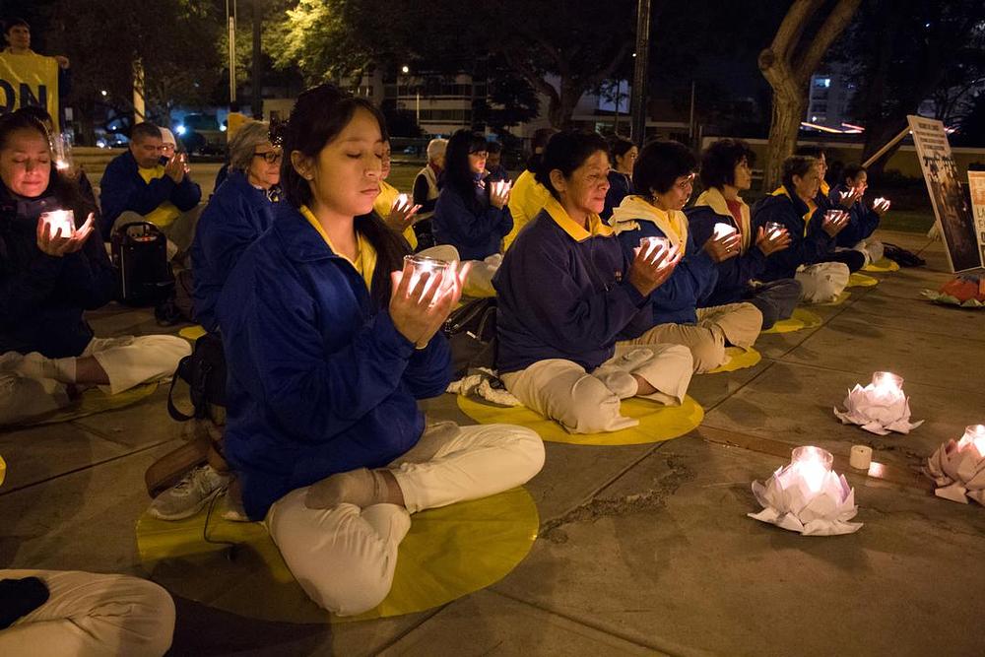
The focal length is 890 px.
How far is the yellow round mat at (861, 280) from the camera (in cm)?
949.2
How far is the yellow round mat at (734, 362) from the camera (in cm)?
603.9
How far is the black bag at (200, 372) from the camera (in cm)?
334.2
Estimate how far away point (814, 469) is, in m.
3.52
